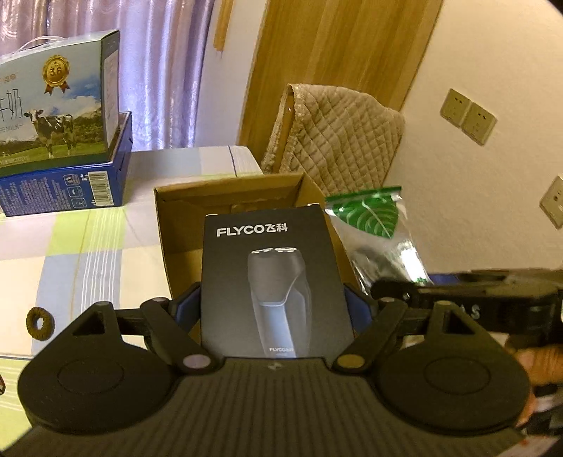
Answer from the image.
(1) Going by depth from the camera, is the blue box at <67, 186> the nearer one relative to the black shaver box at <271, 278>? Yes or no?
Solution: no
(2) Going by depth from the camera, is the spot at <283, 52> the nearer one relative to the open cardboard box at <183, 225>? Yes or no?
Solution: no
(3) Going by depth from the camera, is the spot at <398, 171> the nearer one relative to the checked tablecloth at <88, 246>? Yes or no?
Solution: no
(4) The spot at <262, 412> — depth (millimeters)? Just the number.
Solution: 44
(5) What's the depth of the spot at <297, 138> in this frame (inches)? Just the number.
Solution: 23.8
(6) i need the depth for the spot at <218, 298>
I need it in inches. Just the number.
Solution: 5.1
